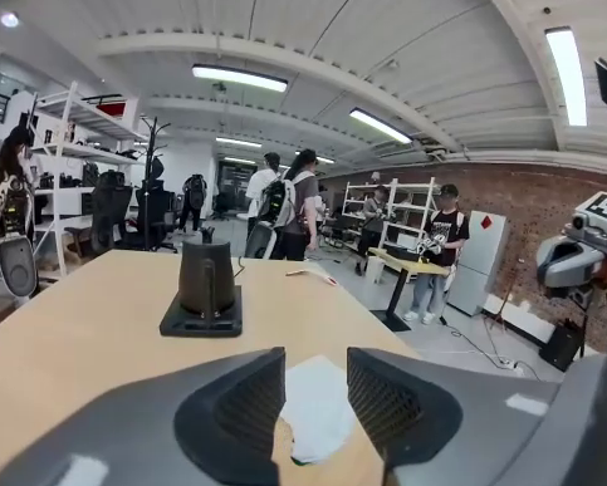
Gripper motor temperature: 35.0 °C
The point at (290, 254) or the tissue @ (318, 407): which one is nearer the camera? the tissue @ (318, 407)
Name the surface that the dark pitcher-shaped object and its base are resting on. They are on a light wooden table.
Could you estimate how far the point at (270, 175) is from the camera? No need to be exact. 2.2 metres
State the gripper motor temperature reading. The gripper motor temperature is 35.0 °C.
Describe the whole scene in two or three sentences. In the foreground, a gripper's two fingers reach over a light wooden table with a white, tissue-like item between them and a dark pitcher-shaped object on a square base further back. Behind the table is a large room where several people are standing, some wearing backpack-like gear. There are white shelves, a brick wall on the right, and long bright lights on a white ceiling.
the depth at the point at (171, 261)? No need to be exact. 0.7 metres
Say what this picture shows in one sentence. A gripper with two dark, ridged fingers is over a light wooden table holding a crumpled white item and a dark kettle-like object on a square base, with several people in the room behind.
